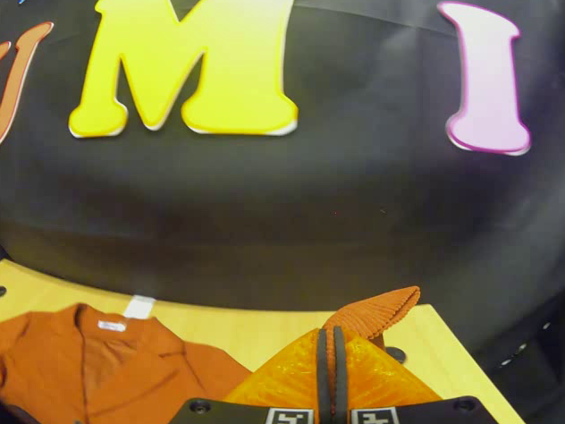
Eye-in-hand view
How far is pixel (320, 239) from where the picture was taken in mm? 421 mm.
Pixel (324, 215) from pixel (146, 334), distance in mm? 378 mm.
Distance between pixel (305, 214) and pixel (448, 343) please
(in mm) 357 mm.
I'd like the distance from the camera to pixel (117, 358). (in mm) 332 mm.
